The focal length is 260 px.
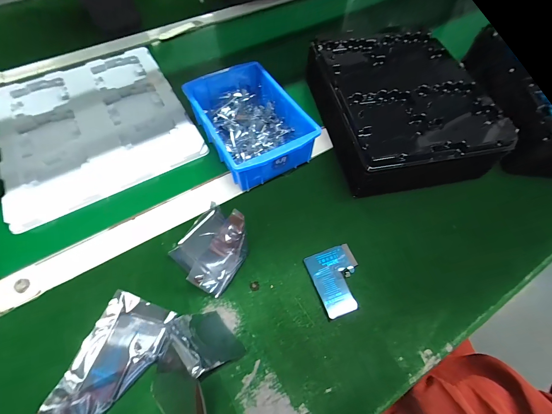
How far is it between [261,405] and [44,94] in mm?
613

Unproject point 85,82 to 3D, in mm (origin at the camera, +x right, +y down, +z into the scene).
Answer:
(-358, -233, 489)

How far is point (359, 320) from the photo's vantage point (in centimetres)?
29.2

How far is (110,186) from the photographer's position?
38.5cm

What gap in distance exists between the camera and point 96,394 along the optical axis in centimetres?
25.5

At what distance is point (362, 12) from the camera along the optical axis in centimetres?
69.3

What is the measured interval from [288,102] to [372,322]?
322 mm

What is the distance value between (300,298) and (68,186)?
0.366 meters

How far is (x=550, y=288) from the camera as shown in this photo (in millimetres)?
415

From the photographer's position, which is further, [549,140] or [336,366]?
[549,140]

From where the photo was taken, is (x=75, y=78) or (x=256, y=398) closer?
(x=256, y=398)

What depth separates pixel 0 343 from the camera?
0.283m

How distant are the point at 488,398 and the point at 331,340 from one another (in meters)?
0.136

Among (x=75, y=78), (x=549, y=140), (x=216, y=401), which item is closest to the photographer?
(x=216, y=401)

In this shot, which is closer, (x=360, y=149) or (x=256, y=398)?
(x=256, y=398)

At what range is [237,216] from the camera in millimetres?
307

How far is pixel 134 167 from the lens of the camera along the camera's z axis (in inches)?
15.77

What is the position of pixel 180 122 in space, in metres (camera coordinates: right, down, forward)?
(-0.159, -0.141, 0.434)

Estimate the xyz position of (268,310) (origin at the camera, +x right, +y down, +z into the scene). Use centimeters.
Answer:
(-0.9, 11.9, 30.0)

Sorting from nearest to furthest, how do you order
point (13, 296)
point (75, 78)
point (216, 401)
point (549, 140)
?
point (216, 401)
point (13, 296)
point (549, 140)
point (75, 78)

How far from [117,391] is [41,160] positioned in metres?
0.359

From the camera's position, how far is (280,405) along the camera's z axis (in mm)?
256

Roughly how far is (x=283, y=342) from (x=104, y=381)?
0.602 ft
